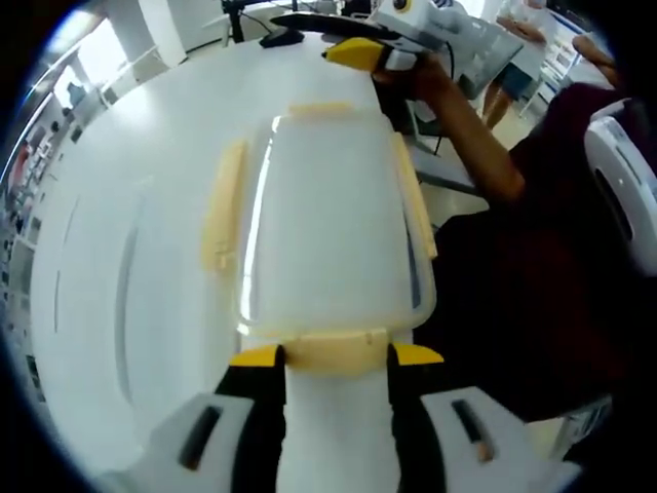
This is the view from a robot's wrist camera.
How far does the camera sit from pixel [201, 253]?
14.4 centimetres.

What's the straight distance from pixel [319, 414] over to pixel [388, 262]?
11.3 centimetres.

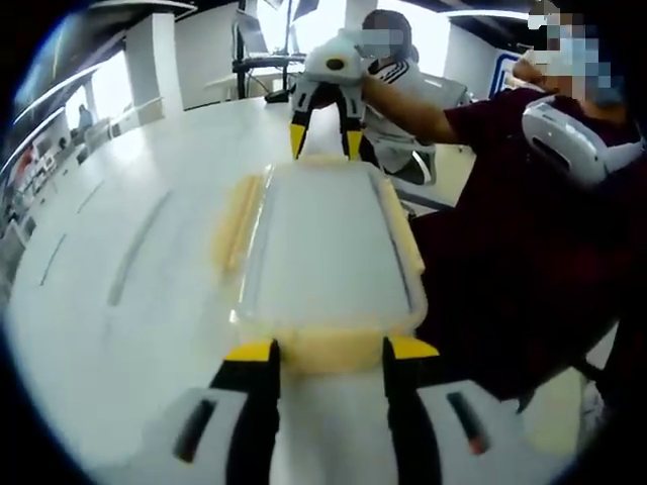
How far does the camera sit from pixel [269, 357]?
8.8 centimetres.

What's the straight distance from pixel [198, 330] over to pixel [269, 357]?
6.7 centimetres.

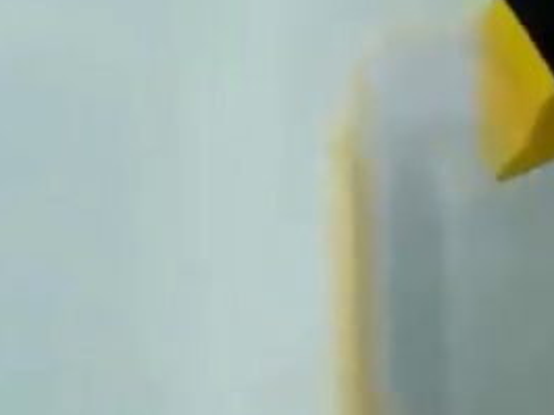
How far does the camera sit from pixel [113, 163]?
23.2 centimetres.

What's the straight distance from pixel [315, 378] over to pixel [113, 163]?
15.4 centimetres.

